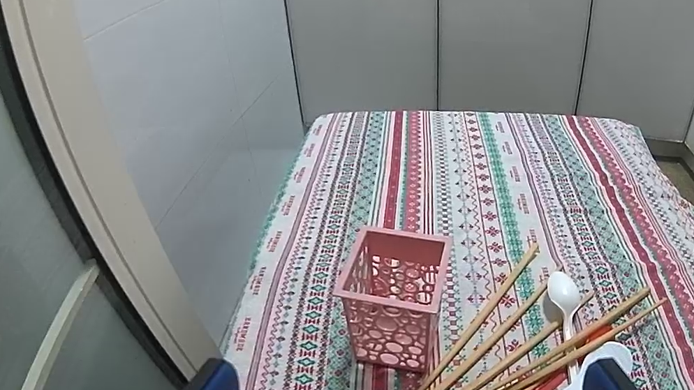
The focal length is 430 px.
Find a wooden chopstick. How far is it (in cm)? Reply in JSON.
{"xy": [530, 254], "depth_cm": 47.9}
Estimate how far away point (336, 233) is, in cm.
51.3
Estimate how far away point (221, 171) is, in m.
0.735
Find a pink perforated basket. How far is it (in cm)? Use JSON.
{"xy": [391, 279], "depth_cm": 37.4}
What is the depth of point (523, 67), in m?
1.067
